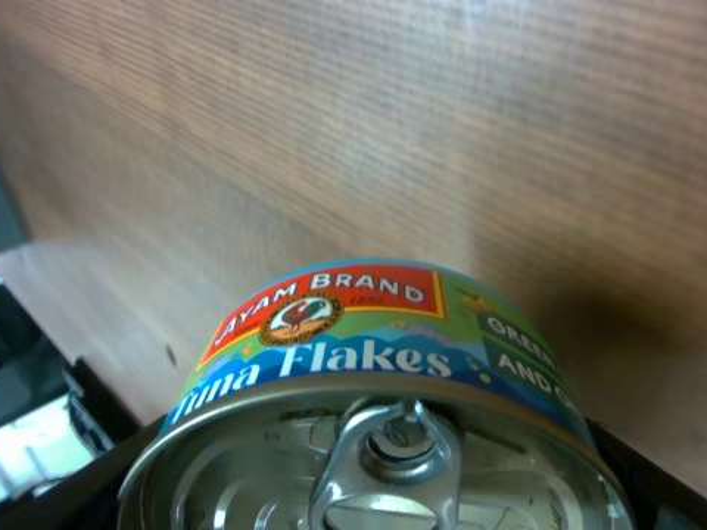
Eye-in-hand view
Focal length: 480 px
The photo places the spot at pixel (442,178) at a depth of 10 cm.
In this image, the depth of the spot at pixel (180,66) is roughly 15 cm.
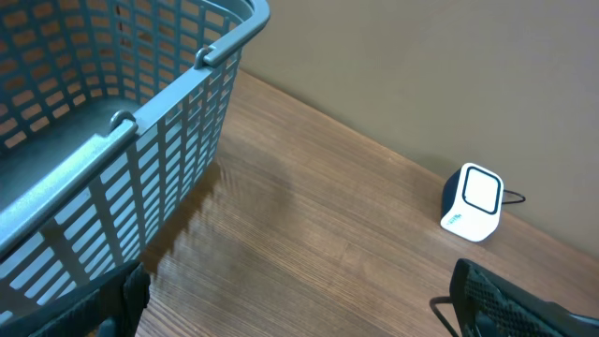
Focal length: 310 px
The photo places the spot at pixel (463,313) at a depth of 9 cm.
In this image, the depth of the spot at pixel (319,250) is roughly 48 cm.
